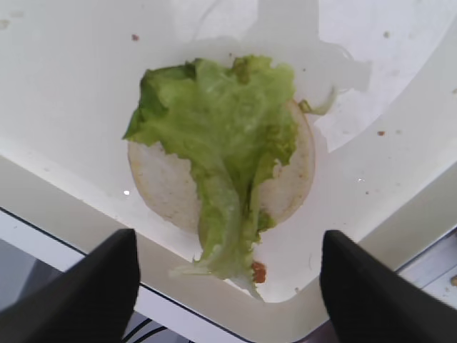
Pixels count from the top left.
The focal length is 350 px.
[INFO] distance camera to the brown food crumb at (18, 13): 159 millimeters.
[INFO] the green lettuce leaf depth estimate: 128 millimeters.
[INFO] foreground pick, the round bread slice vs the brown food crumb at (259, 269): The round bread slice.
